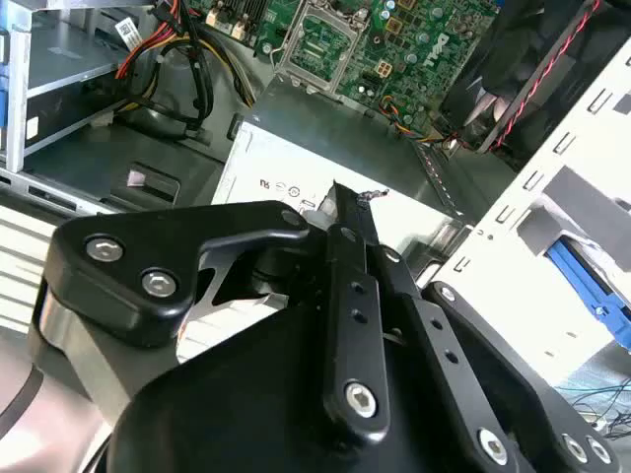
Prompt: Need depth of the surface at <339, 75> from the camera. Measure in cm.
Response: 30.0 cm

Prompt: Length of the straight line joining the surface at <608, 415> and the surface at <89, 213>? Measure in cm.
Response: 238.2 cm

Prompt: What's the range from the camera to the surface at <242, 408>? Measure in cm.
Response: 6.1 cm

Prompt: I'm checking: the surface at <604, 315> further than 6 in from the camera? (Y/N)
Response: Y

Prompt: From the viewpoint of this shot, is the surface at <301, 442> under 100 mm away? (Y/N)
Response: Y

